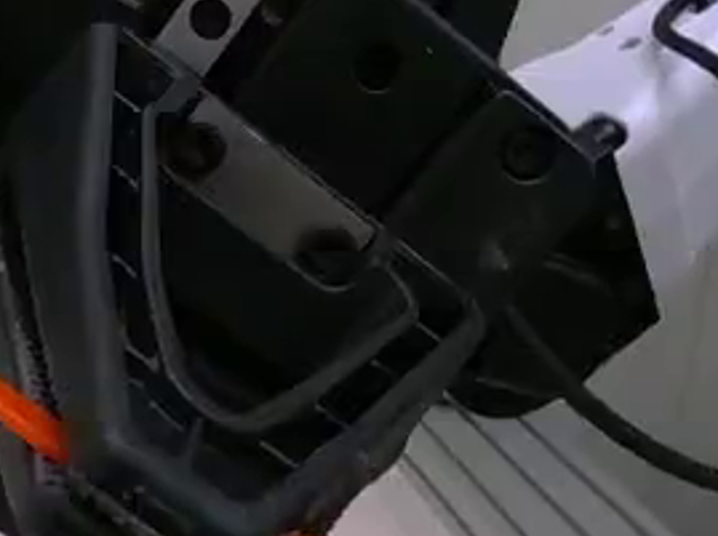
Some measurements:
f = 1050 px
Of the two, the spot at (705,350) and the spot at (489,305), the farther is the spot at (705,350).
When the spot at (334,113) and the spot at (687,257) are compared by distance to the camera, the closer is the spot at (334,113).
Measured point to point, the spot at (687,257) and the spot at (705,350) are 913 mm apart.
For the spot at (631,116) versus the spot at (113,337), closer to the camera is the spot at (113,337).
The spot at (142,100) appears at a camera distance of 127 mm.
